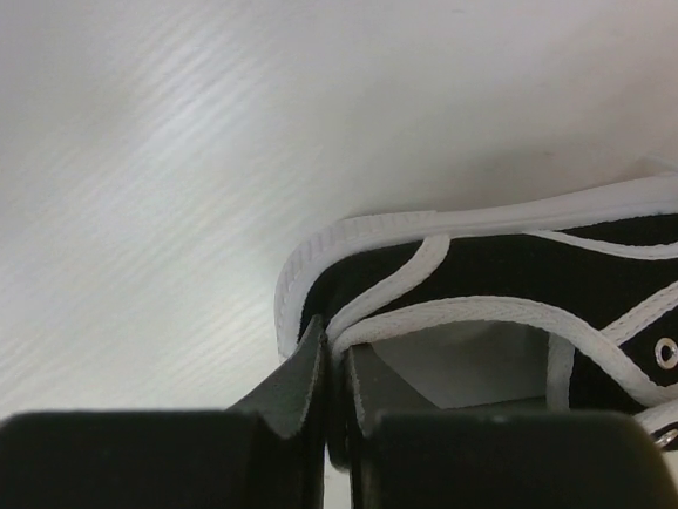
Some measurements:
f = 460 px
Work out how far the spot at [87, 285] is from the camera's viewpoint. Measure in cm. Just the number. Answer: 20
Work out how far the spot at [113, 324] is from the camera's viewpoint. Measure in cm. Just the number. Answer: 21
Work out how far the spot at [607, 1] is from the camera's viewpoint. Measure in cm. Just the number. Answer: 18
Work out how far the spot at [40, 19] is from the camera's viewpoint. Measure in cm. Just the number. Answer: 18
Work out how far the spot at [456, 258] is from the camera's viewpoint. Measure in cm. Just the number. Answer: 15
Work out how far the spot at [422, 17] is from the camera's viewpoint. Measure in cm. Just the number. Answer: 18
